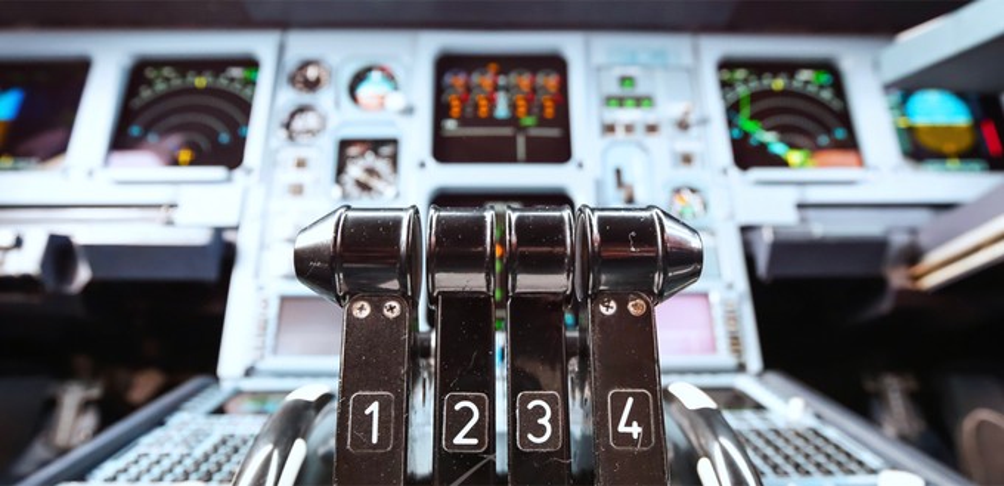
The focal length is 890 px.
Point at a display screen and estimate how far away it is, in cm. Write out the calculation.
Location: (185, 114)
Edge pixels: (112, 142), (254, 86)
Span in the image = sqrt((254 - 112)**2 + (142 - 86)**2) = 153 px
Actual span ~ 17.0 cm
Depth = focal length * actual span / span in the image = 890 * 17.0 / 153 = 98.9 cm
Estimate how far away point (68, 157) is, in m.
0.93
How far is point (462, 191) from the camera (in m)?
0.92
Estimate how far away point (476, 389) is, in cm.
45.6
